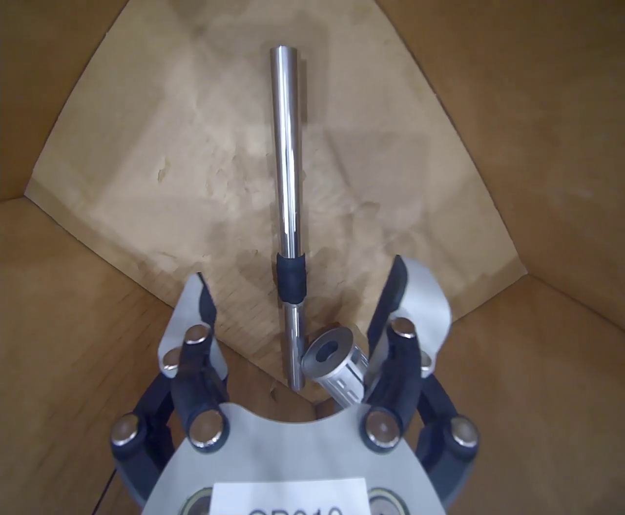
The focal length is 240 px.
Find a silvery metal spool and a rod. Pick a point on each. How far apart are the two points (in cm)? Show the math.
Silvery metal spool: at (333, 362), depth ≈ 16.2 cm
Rod: at (287, 131), depth ≈ 12.0 cm
Offset across the image ≈ 14.0 cm
Depth offset = 16.2 − 12.0 = 4.2 cm
Distance = √(offset across the image² + depth offset²) = √(14.0² + 4.2²) = 14.6 cm
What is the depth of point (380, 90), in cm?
12.7
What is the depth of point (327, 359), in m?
0.17
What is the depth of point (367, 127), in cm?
13.5
